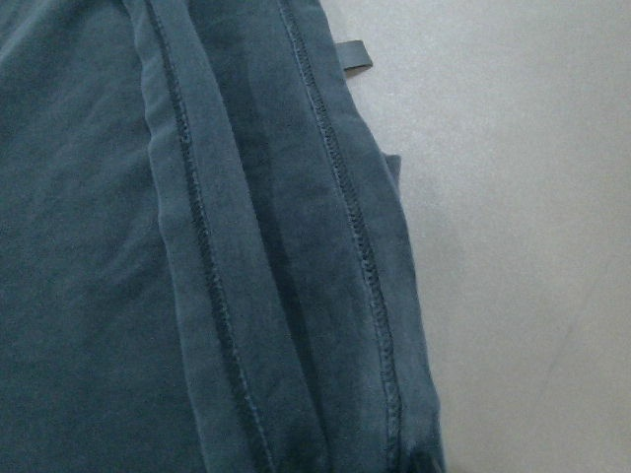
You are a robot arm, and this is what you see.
[request] Depth-wise, which is further back, the spot at pixel (152, 129) or the spot at pixel (278, 309)?
[reply] the spot at pixel (152, 129)
[request] Where along the depth axis is the spot at pixel (22, 359), counting from the camera? Round it. Spell it out.
[reply] eighteen centimetres
[request] The spot at pixel (594, 139): more than 30 centimetres from the lens or not? Reply YES or NO.
[reply] NO
[request] What's the distance from my viewpoint to the spot at pixel (443, 106)? Round it. Spell it out.
[reply] twenty-one centimetres
